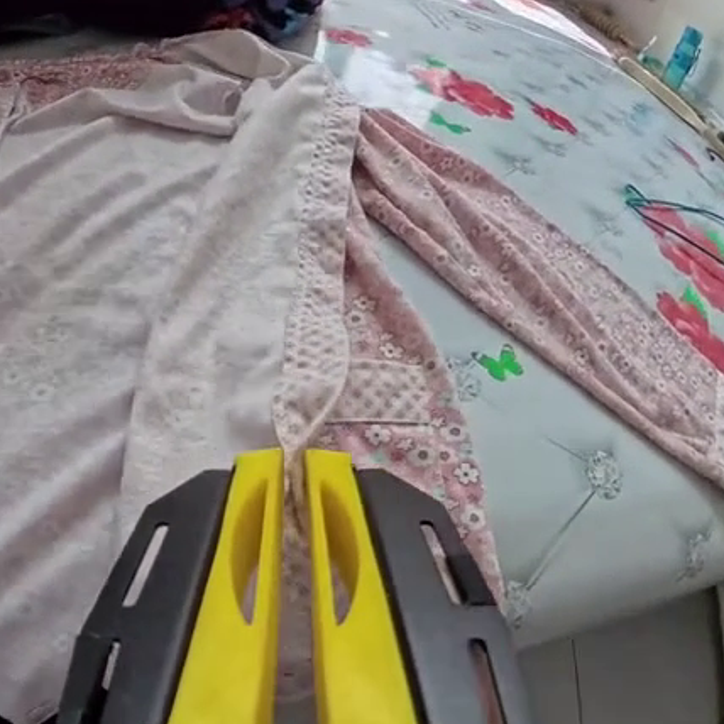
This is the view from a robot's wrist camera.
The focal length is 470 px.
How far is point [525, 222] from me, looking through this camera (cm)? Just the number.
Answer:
42.0
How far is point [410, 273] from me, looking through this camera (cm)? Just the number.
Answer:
33.5
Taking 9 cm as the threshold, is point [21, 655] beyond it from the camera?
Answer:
yes
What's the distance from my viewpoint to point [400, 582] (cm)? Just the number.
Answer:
7.6
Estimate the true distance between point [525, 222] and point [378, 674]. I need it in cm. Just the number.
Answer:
42.4
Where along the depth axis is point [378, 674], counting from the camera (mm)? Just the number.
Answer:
60
